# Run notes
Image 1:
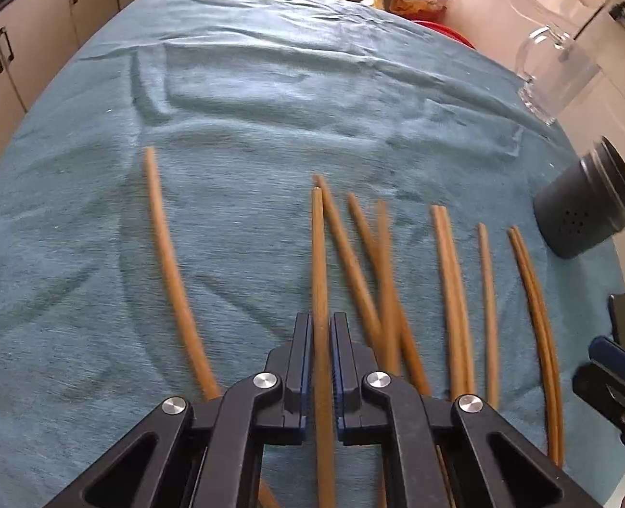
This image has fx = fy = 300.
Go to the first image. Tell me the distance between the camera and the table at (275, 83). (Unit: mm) 198
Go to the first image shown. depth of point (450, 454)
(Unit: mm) 61
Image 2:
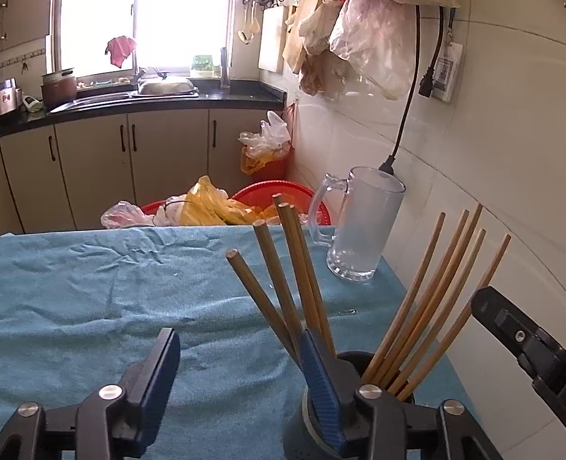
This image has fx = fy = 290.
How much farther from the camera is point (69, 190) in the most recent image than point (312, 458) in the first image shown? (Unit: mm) 1057
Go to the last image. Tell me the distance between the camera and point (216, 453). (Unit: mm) 194
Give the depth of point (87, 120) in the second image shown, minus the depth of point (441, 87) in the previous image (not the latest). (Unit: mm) 784
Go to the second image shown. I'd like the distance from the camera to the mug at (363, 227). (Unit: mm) 385
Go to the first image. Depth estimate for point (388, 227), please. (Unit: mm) 168
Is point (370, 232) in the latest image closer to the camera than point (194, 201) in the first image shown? No
